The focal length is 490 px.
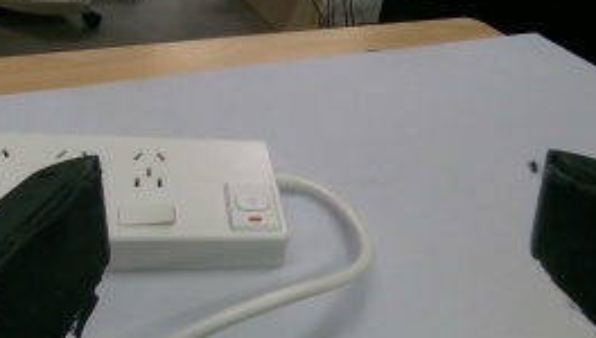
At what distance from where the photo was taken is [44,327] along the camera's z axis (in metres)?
0.070

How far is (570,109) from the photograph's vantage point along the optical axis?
517 mm

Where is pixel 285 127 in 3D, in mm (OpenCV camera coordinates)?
(-11, -34, 393)

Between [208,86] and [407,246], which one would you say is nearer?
[407,246]

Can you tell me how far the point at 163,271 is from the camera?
0.869 feet

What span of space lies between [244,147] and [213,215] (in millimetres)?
66

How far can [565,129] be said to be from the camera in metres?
0.481

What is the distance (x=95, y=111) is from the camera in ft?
1.179

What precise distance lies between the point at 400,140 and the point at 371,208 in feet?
0.306

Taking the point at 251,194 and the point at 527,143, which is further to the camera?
the point at 527,143

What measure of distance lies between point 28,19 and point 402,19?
1.322 meters

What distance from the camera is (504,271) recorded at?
0.317 meters

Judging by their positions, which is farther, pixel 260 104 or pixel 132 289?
pixel 260 104

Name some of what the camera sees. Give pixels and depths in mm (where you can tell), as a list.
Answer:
- white rectangular plastic power strip [123, 192]: 268 mm
- white round cable [287, 294]

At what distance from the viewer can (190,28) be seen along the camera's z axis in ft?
6.175

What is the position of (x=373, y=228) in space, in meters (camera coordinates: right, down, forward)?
(0.049, 0.039, 0.324)

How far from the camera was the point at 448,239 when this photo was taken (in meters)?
0.330

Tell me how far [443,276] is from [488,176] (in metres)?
0.124
